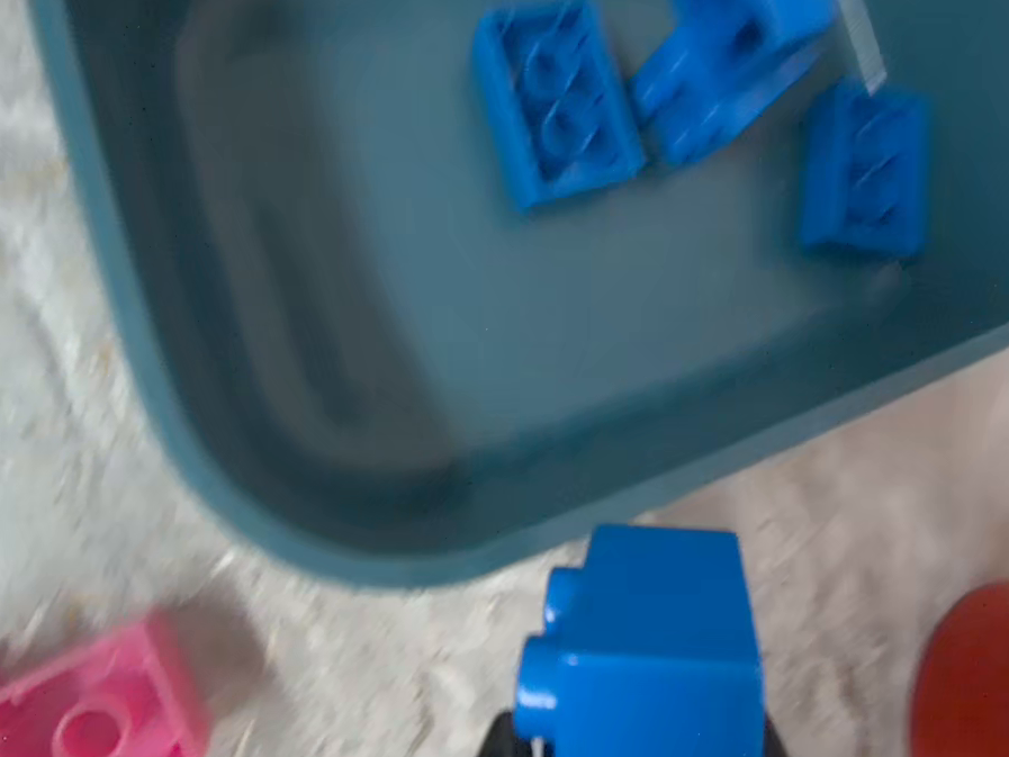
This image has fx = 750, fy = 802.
Would a rightward swipe starting at the blue brick at pixel 547,72, as seen by the camera, head toward the pink lego at pixel 90,733? Answer: no
If the image's left-right axis were reversed, which side of the pink lego at pixel 90,733 would the blue brick at pixel 547,72 be on: right or left? Answer: left
